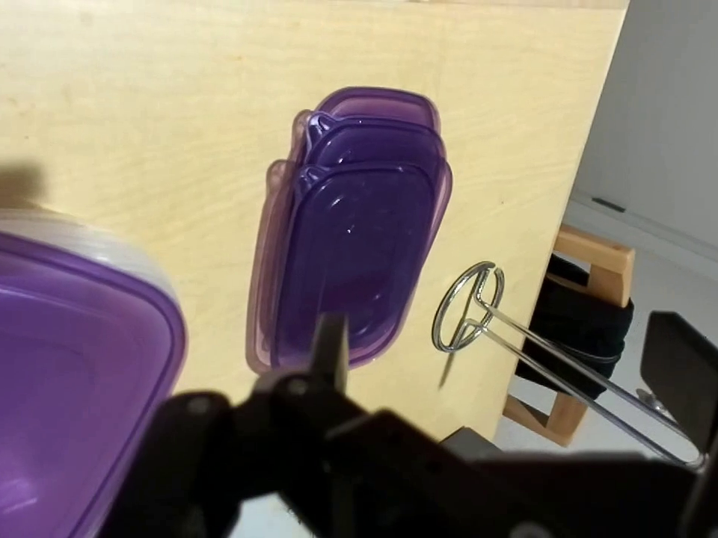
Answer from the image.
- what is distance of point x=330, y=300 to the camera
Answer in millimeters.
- 486mm.
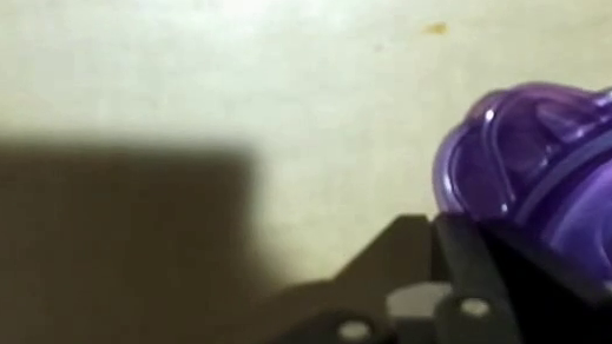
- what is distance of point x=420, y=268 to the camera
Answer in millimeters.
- 181mm.
